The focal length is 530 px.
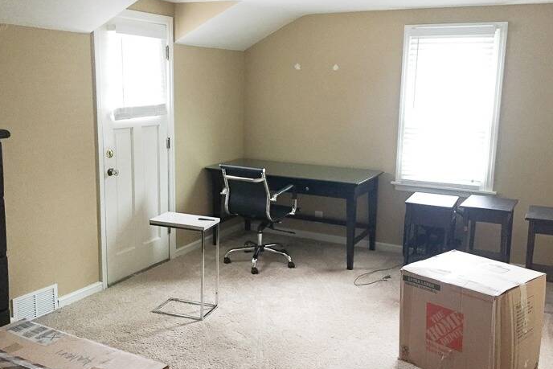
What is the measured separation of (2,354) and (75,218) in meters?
2.45

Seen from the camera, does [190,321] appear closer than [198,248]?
Yes

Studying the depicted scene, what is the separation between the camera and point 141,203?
14.3ft

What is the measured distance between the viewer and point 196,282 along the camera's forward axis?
421 centimetres

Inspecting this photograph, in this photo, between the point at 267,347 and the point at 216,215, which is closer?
the point at 267,347

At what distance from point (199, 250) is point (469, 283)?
9.42 ft

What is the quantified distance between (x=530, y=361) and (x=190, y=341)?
1.93 meters

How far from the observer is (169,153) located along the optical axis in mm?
4612

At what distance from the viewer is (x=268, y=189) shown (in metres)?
4.37

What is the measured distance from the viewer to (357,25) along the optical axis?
4844 mm

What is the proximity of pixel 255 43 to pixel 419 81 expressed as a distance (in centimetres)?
169

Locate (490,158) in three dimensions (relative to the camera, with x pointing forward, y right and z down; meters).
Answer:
(4.50, 1.82, -0.22)

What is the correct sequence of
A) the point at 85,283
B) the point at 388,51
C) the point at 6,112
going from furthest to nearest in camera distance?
the point at 388,51 → the point at 85,283 → the point at 6,112

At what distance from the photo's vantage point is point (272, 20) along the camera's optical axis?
4862 millimetres

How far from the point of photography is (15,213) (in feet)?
10.9

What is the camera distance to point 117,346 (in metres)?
3.17

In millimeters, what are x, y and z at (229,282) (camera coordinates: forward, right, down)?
(4205, -372, 775)

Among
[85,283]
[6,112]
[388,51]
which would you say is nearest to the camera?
[6,112]

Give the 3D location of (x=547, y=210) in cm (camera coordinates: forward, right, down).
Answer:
(393, 201, 19)

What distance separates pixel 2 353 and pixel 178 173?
3.37 metres

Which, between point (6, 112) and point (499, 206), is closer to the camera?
point (6, 112)

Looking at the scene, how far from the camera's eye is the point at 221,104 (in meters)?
5.21

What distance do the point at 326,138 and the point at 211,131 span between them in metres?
1.12
